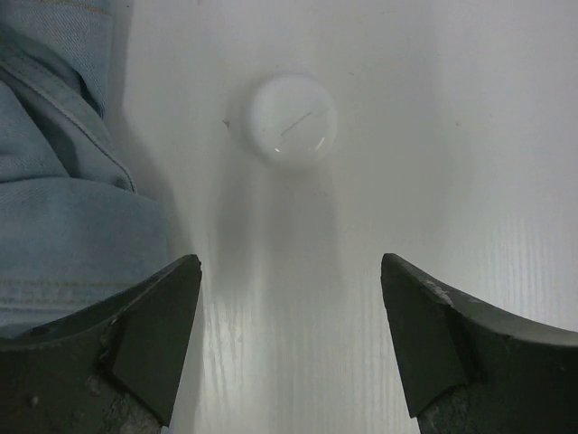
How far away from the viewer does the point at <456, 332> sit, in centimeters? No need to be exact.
That's 8 cm.
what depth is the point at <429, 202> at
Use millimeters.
Depth: 207 mm.
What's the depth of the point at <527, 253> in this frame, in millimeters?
209 mm or so.
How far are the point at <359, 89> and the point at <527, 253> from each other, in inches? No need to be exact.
Just about 6 in.
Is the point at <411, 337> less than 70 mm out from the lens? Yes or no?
no
